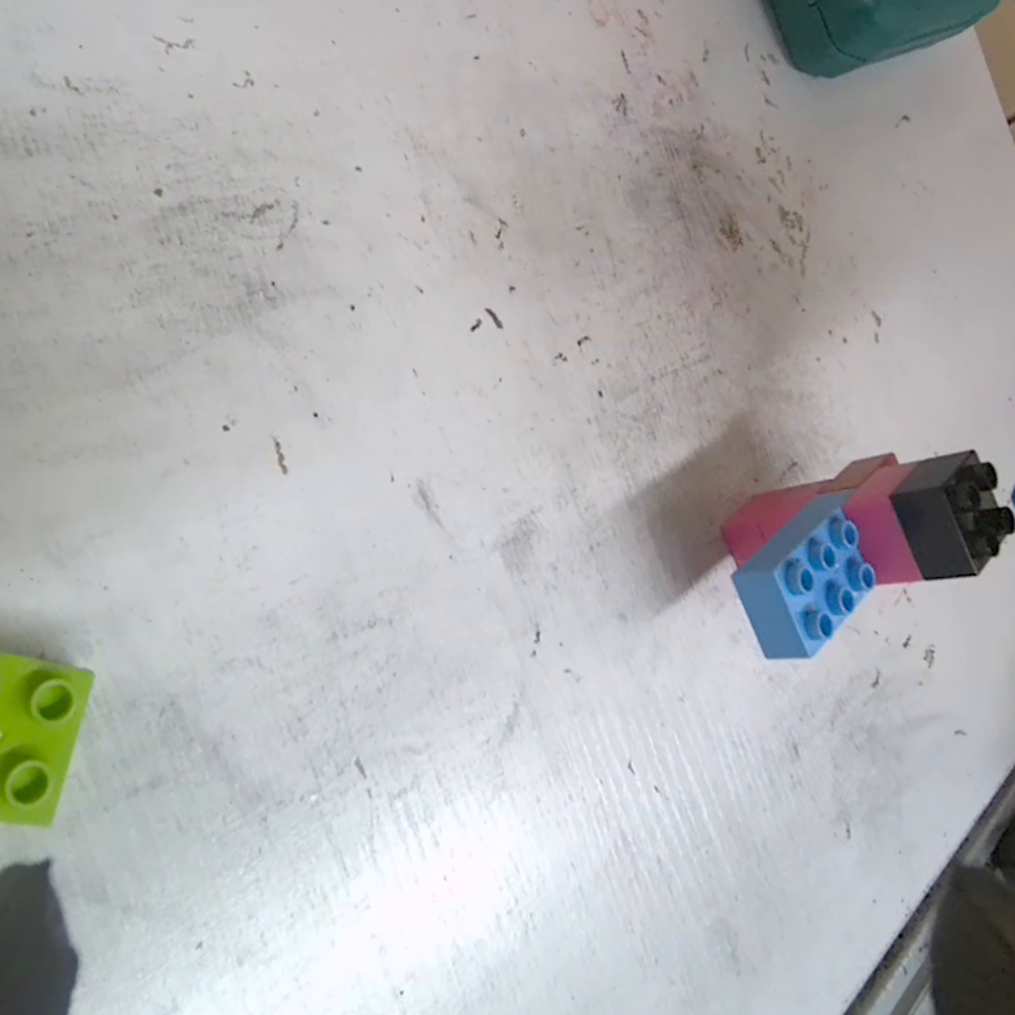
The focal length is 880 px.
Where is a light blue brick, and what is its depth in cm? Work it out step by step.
Pixel: (804, 584)
Endpoints: (755, 632), (858, 532)
Apparent size = √((858 − 755)² + (632 − 532)²) = 144 px
True size ≈ 5.1 cm
Distance from the camera = focal length × true size ÷ apparent size = 880 × 5.1 ÷ 144 = 31.2 cm
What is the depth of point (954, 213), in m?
0.552
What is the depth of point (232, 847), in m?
0.230
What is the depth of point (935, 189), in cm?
54.3
